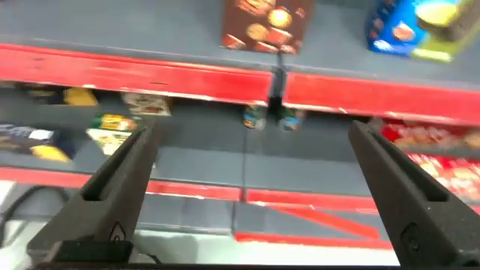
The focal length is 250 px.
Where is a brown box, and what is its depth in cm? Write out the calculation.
Pixel: (264, 22)
Endpoints: (224, 24), (305, 27)
Apparent size = √((305 - 224)² + (27 - 24)²) = 81 px
True size ≈ 9.2 cm
Distance from the camera = focal length · true size / apparent size = 250 · 9.2 / 81 = 28.4 cm
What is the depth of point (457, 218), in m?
0.068
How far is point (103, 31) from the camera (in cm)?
28.3
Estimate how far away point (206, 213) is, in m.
0.933
